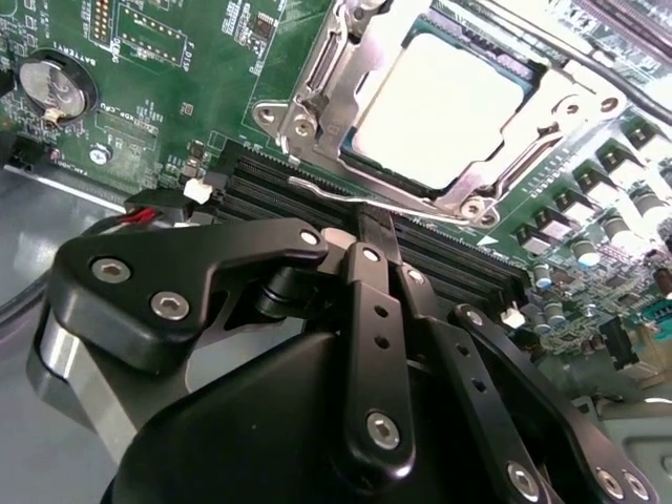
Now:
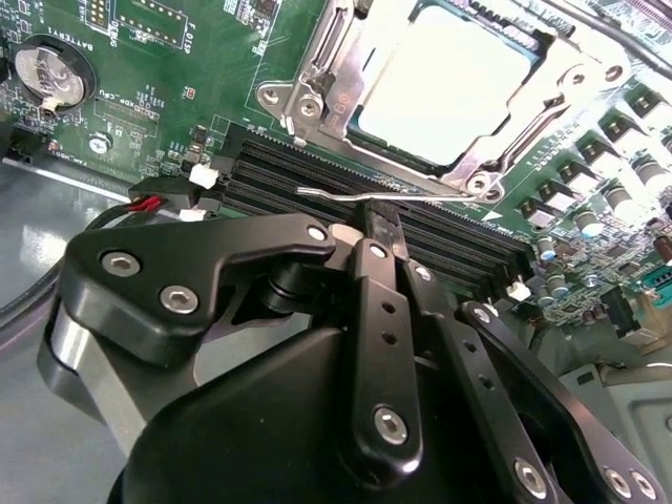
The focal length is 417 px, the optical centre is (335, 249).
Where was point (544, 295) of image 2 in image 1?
[540, 323]
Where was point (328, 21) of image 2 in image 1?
[322, 44]
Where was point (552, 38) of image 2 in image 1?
[546, 68]
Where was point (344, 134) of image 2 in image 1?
[338, 155]
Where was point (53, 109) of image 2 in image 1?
[54, 120]
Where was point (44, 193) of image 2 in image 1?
[44, 201]
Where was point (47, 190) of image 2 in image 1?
[47, 198]
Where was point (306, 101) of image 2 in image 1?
[300, 121]
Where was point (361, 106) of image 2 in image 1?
[355, 128]
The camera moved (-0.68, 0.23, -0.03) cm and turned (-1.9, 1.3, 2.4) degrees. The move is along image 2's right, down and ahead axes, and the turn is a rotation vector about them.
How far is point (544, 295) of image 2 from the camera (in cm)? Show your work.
Match in image 1: (540, 323)
Lens distortion: small
Corrected for the turn = (540, 323) rotated by (1.9, -1.3, -2.4) degrees = (530, 300)
Parallax in x = 530 − 544 = -14 px
Pixels from centre = 530 − 335 = 195 px
Depth = (focal length × move right − pixels from centre × move ahead) / parallax = (417 × (-0.68) − 195 × (-0.03)) / (-14) = (-283.56 − (-5.85)) / (-14) = -277.71 / (-14) = 19.8 cm
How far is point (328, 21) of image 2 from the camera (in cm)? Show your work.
Match in image 1: (322, 44)
Lens distortion: small
Corrected for the turn = (322, 44) rotated by (1.9, -1.3, -2.4) degrees = (303, 27)
Parallax in x = 303 − 328 = -25 px
Pixels from centre = 303 − 335 = -32 px
Depth = (focal length × move right − pixels from centre × move ahead) / parallax = (417 × (-0.68) − (-32) × (-0.03)) / (-25) = (-283.56 − 0.96) / (-25) = -284.52 / (-25) = 11.4 cm
